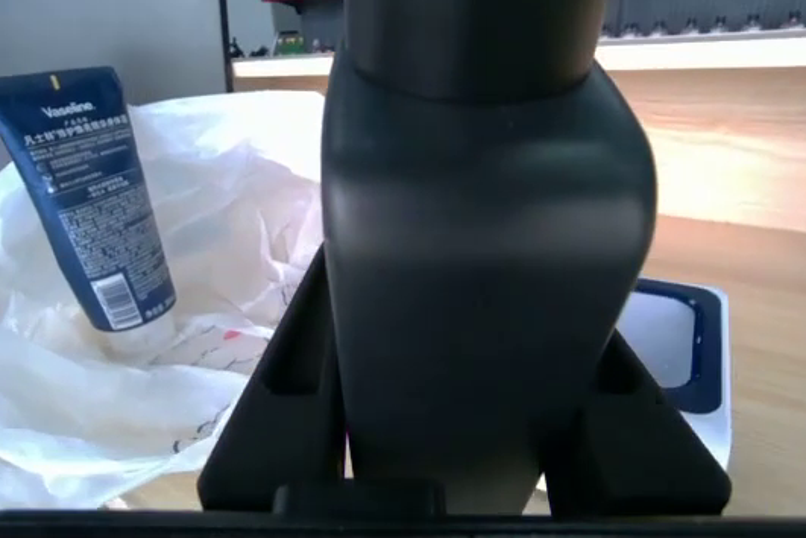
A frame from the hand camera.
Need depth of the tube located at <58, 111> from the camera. 32.1 centimetres or so.
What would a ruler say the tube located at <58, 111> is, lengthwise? Maybe 20.2 centimetres.
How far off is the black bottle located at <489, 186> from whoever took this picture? That's 5.1 centimetres.
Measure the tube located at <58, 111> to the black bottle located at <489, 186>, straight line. Estimated: 36.7 centimetres.
